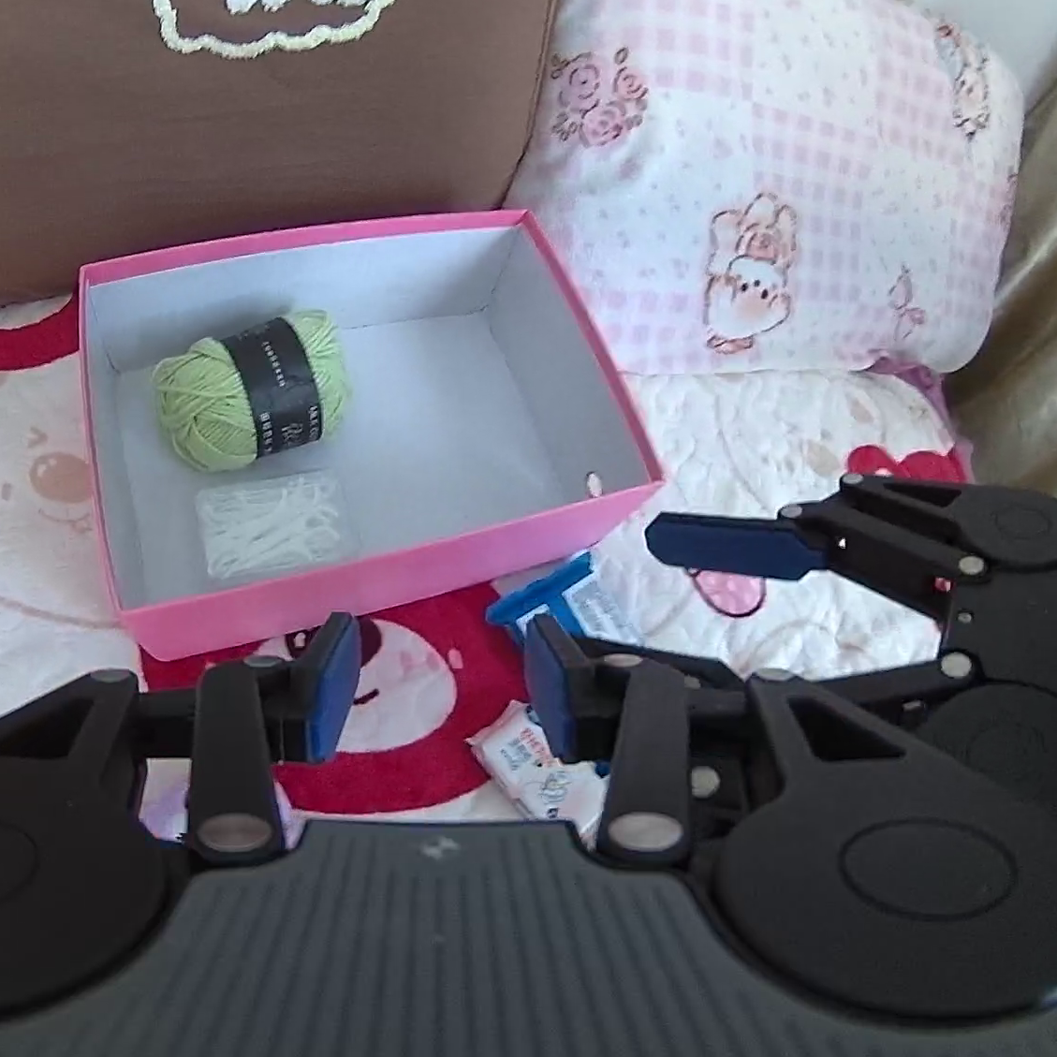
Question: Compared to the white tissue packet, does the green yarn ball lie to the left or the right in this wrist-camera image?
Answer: Left.

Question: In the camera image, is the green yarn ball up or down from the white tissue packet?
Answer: Up.

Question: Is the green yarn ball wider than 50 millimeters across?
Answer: Yes.

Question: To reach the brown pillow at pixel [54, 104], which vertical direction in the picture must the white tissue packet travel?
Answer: Up.

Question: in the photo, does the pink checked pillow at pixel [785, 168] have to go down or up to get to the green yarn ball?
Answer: Down.

